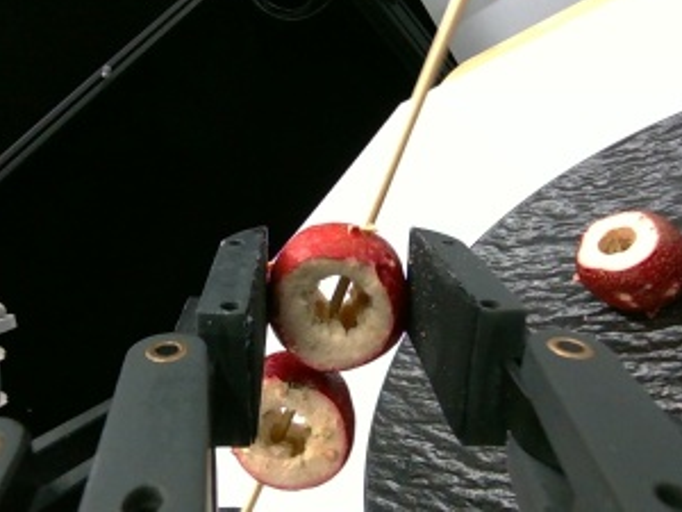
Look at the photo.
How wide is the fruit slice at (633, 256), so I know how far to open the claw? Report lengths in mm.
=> 32 mm
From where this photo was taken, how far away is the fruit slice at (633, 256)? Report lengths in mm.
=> 142 mm
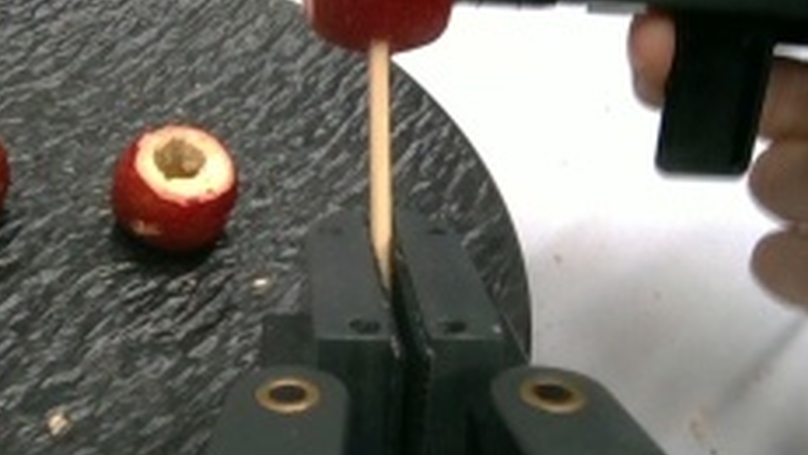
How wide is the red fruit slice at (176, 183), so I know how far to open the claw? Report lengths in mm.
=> 29 mm
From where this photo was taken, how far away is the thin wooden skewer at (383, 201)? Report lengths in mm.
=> 98 mm
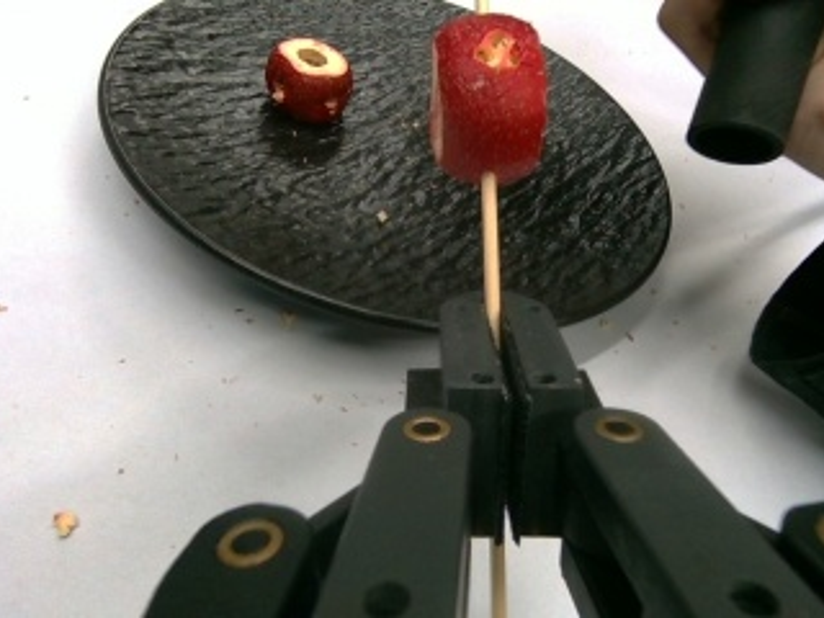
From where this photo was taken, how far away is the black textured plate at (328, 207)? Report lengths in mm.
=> 181 mm
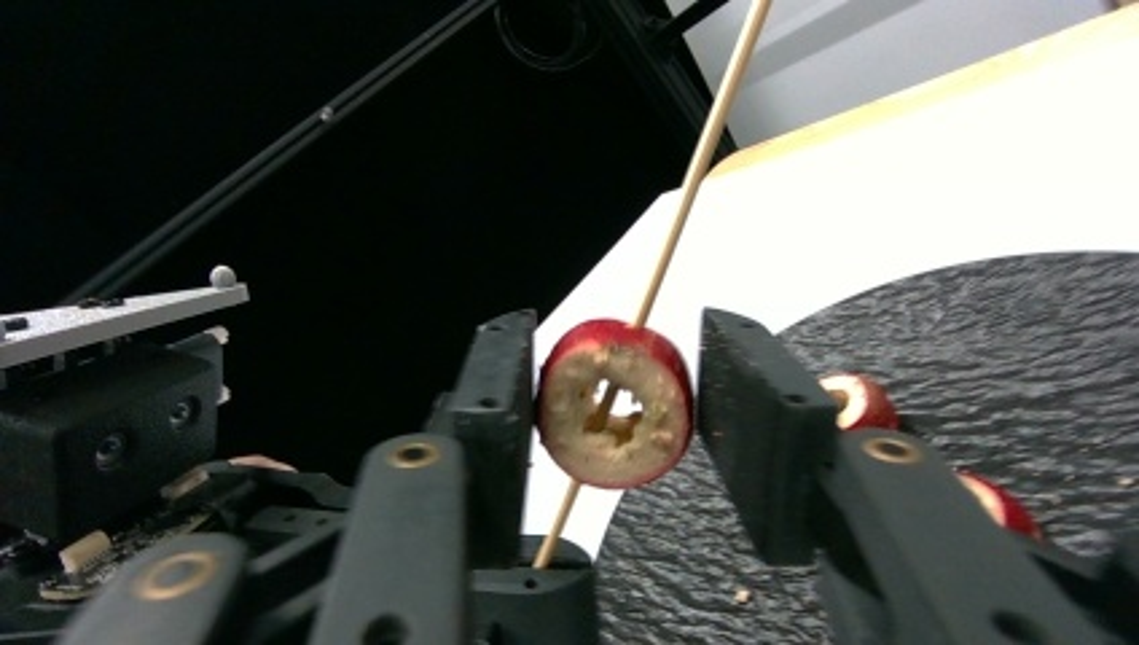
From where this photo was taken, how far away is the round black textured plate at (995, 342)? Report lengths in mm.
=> 185 mm
